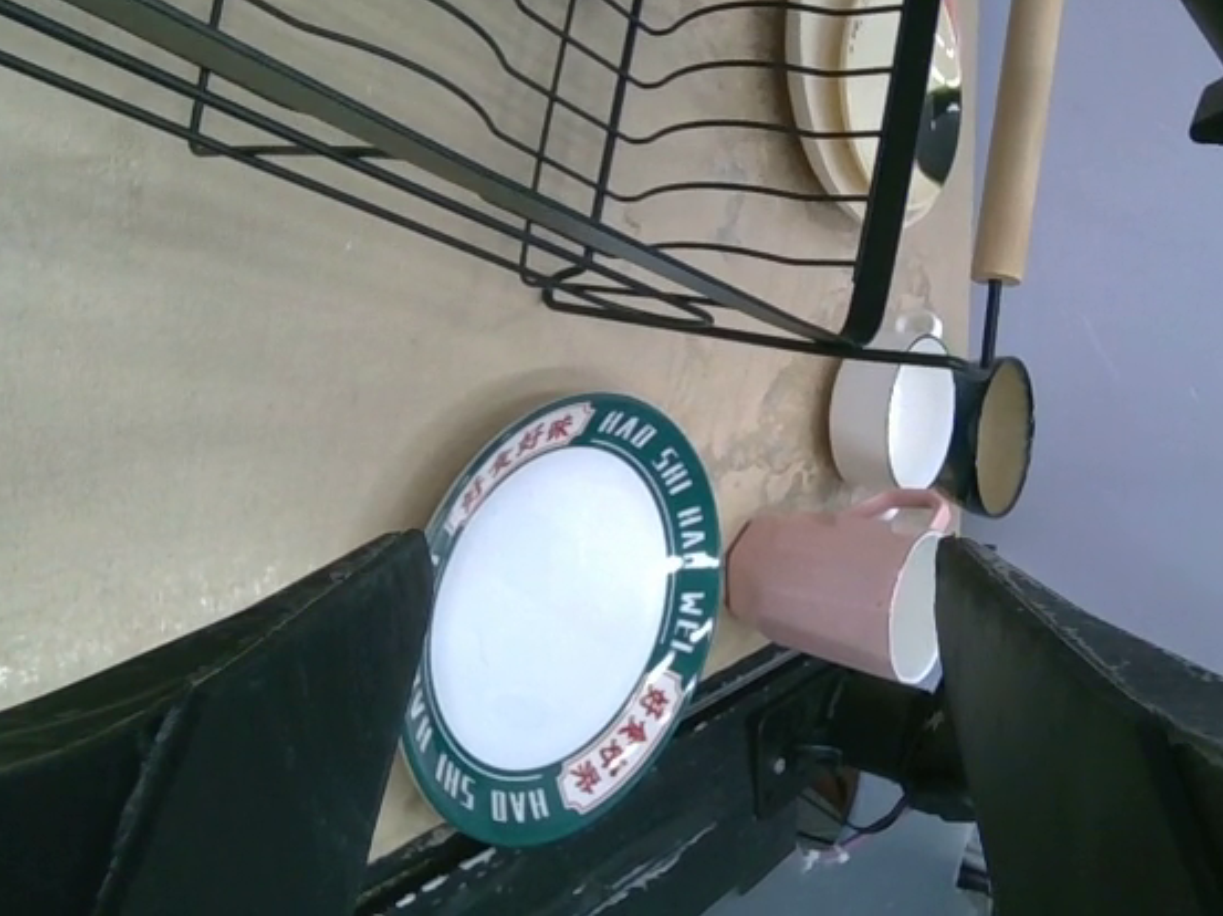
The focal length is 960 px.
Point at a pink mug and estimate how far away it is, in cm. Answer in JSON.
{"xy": [828, 574], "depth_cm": 50.7}
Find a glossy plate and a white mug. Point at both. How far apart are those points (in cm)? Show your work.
Glossy plate: at (573, 532), depth ≈ 44.1 cm
White mug: at (892, 399), depth ≈ 60.0 cm
Difference across the image ≈ 18.5 cm
Depth difference = 60.0 - 44.1 = 15.9 cm
Straight-line distance = √(difference across the image² + depth difference²) = √(18.5² + 15.9²) = 24.4 cm
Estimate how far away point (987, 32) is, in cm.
82.8
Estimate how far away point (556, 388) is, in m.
0.43
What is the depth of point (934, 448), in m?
0.65
